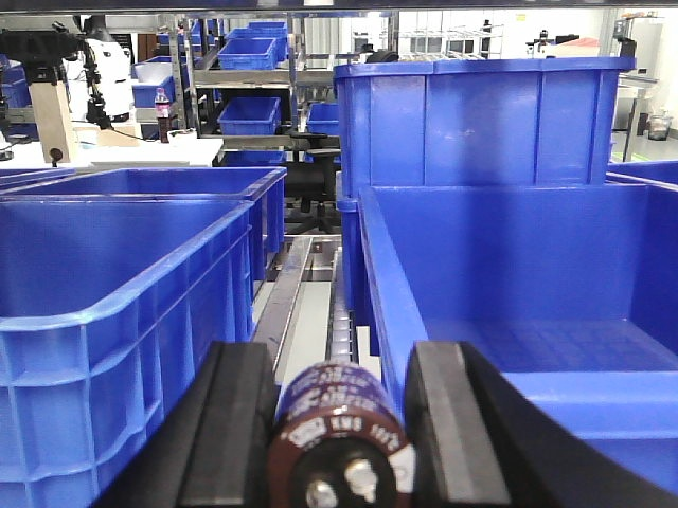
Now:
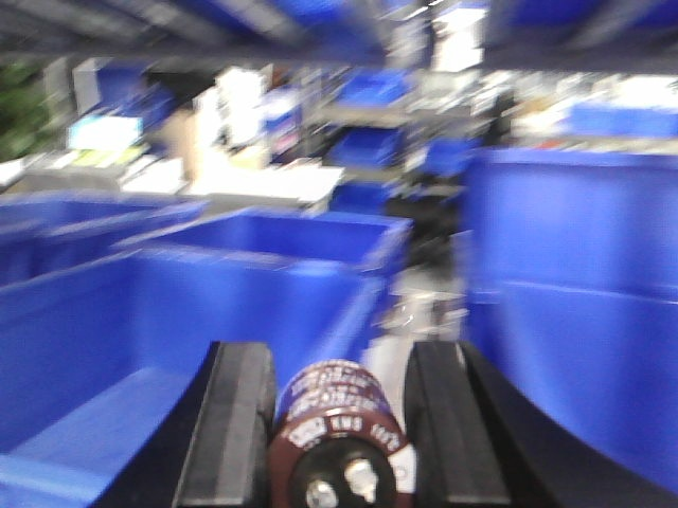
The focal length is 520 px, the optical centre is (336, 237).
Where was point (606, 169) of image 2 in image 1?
[448, 76]
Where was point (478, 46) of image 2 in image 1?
out of view
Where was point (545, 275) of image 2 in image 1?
[407, 179]
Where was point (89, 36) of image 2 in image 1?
out of view
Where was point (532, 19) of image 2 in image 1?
out of view
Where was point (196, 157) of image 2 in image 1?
[60, 131]
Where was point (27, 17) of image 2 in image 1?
out of view
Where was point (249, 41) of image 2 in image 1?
out of view
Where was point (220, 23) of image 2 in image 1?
out of view
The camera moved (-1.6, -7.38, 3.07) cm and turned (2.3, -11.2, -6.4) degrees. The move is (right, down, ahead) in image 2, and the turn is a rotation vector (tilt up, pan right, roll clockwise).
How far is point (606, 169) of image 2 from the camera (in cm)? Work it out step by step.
Match in image 1: (448, 76)
Lens distortion: small
With the camera's turn undone = (448, 76) rotated by (-2.3, 11.2, 6.4) degrees = (576, 109)
Shift in y = 109 - 169 = -60 px
Pixels from centre = 109 - 237 = -128 px
Depth = (focal length × move down - pixels from centre × move ahead) / shift = (520 × (-7.38) - (-128) × 3.07) / (-60) = (-3837.6 - (-392.96)) / (-60) = -3444.64 / (-60) = 57.4 cm
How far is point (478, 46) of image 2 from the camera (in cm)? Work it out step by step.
Match in image 1: out of view, so can't triangulate
Depth ≈ 89.0 cm
